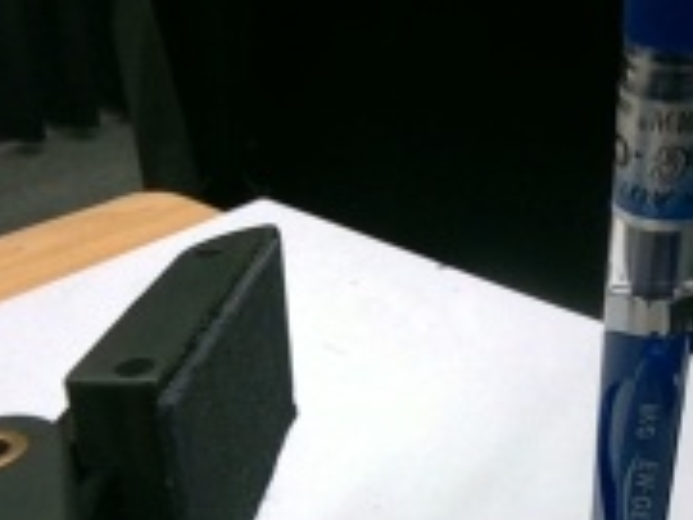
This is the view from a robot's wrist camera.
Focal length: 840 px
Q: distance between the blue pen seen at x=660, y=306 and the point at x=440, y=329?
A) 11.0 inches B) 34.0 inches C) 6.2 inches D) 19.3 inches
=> A
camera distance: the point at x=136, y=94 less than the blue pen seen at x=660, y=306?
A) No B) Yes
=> A
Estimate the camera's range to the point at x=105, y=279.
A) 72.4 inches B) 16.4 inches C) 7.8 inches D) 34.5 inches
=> B
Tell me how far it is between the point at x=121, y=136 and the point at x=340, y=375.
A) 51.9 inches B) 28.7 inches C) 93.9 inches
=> C
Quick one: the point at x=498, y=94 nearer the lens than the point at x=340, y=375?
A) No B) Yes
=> A
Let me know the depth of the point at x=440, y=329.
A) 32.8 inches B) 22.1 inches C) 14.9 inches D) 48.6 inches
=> C
